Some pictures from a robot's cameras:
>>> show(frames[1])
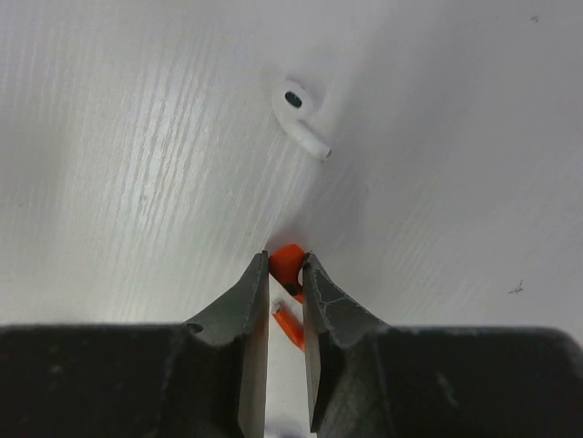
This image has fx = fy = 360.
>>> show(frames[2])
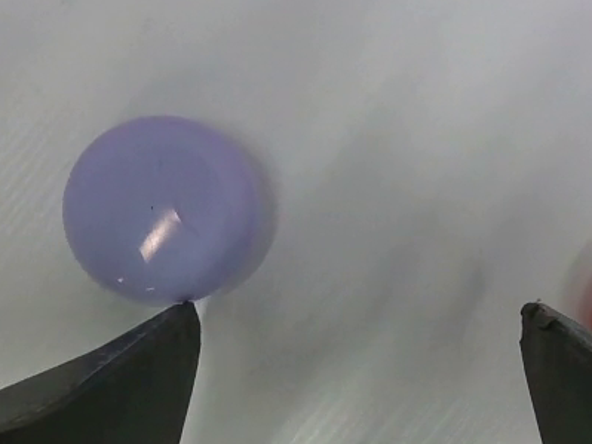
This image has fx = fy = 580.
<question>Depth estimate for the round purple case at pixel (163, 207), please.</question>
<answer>approx. 16.6 cm</answer>
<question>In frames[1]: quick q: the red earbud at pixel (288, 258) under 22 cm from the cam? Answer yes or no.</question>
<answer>yes</answer>
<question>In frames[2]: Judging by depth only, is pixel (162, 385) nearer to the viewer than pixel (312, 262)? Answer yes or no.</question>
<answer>yes</answer>
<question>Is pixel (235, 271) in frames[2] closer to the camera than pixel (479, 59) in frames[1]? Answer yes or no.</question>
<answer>no</answer>
